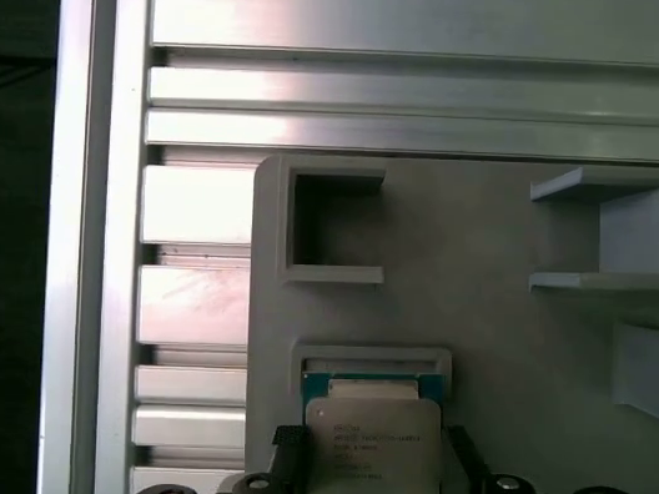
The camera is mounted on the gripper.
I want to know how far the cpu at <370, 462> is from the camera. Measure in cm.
15.1 cm
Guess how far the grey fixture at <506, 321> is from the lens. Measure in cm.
18.9 cm
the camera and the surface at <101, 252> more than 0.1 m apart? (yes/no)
yes
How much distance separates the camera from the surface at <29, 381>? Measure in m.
1.028 m
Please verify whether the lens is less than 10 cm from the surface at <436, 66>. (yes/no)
no
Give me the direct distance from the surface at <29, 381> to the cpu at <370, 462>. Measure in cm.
110.2 cm
